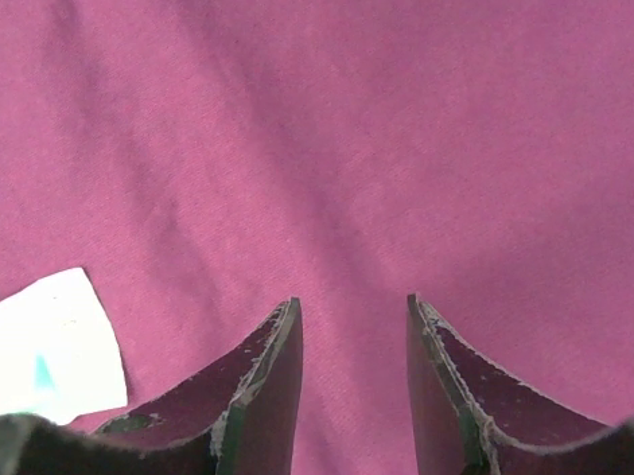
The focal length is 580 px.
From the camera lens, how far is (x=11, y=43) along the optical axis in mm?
222

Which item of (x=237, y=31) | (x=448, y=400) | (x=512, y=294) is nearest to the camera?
(x=448, y=400)

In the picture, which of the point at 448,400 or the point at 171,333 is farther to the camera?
the point at 171,333

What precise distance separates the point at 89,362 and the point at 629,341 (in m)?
0.23

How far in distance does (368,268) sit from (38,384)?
141mm

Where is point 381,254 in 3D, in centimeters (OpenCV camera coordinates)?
(2.8, 0.7, 24.3)

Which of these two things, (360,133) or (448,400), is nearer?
(448,400)

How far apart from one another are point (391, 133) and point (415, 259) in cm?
5.3

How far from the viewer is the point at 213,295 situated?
9.47 inches

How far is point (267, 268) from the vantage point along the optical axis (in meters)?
0.24

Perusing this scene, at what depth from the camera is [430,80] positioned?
0.767 ft

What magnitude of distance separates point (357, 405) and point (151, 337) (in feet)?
0.30

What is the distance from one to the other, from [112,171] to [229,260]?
5.6cm

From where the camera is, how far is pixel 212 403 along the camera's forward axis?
0.08m

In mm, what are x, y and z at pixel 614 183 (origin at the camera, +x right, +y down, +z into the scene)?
(130, -24, 245)

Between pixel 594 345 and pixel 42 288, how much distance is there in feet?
0.78

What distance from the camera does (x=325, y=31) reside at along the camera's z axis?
22.9cm

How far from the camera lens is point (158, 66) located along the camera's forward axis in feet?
0.74

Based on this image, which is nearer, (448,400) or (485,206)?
(448,400)

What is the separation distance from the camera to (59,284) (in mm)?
236

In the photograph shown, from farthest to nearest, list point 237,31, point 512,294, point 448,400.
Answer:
point 512,294 → point 237,31 → point 448,400

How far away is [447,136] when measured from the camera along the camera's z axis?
0.24 metres

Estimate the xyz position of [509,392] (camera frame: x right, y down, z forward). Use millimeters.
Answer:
(29, 23, 86)
